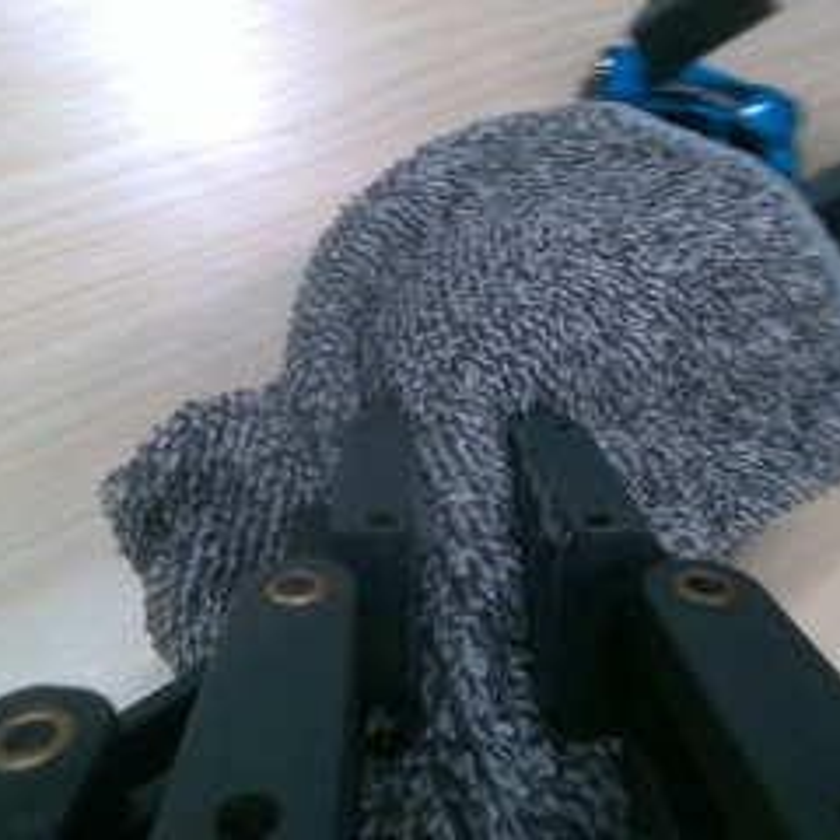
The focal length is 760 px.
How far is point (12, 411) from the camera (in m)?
0.177
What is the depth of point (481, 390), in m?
0.097
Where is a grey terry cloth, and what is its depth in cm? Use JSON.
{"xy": [579, 267], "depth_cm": 10.8}
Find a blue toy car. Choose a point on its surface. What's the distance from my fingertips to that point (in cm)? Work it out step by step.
Where the fingertips would meet: at (450, 470), depth: about 11.4 cm
Blue toy car: at (736, 113), depth: about 23.5 cm
Forward = object depth - fingertip depth = 23.5 - 11.4 = 12.1 cm
Right of the fingertips: about 9.9 cm
Down from the fingertips: about -10.3 cm
Straight-line distance = sqrt(forward^2 + right^2 + down^2) = sqrt(12.1^2 + 9.9^2 + (-10.3)^2) = 18.7 cm
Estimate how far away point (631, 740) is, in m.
0.073
